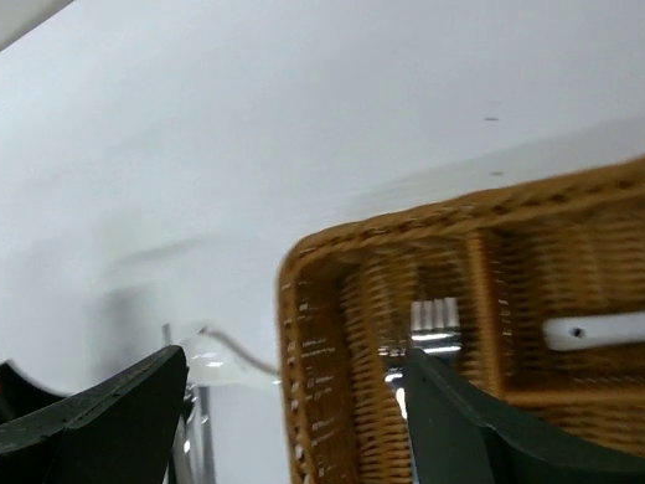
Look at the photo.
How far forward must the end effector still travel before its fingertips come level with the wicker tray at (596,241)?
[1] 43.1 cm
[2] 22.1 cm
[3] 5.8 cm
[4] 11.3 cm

4

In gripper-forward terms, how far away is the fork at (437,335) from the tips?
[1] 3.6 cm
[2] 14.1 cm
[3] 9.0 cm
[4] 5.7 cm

3

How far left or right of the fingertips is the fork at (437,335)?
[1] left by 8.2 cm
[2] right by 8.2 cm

2

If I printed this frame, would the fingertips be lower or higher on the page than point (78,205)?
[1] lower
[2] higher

1

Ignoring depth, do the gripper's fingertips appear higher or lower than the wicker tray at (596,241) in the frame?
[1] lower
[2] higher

1

